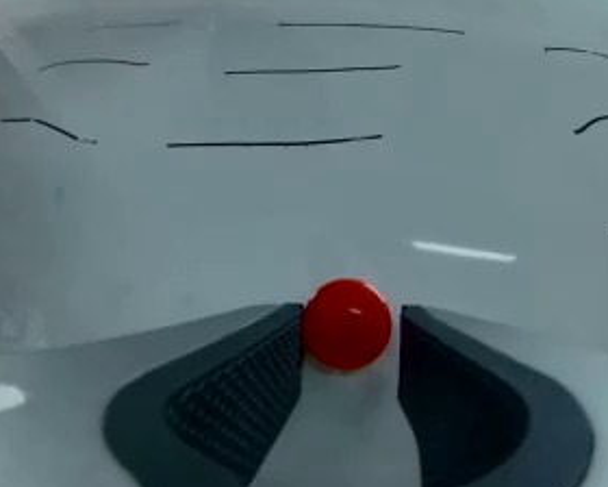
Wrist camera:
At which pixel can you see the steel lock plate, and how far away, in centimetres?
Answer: This photo doesn't show any steel lock plate.
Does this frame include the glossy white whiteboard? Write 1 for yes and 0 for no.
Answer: 1
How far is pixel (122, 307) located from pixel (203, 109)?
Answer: 10.6cm
